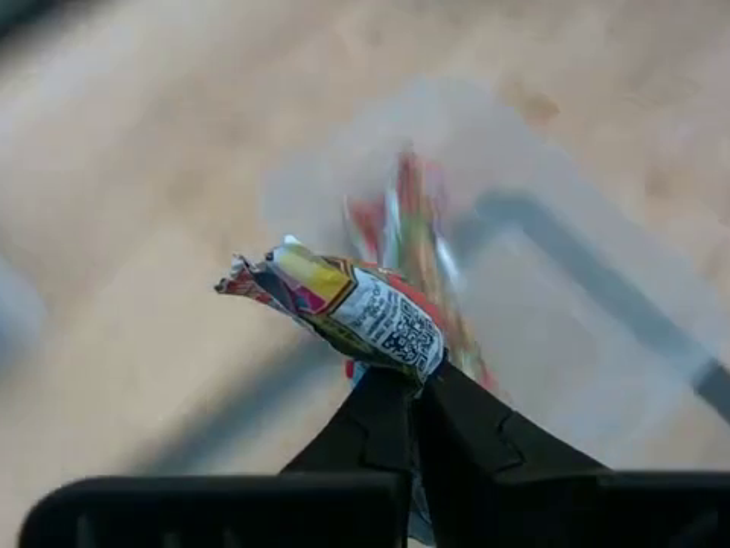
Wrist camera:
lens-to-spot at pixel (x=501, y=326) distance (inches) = 11.8
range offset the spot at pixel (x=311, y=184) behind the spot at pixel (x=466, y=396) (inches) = 9.8
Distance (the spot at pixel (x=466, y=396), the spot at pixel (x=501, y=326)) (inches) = 9.1
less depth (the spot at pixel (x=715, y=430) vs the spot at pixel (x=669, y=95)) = spot at pixel (x=715, y=430)
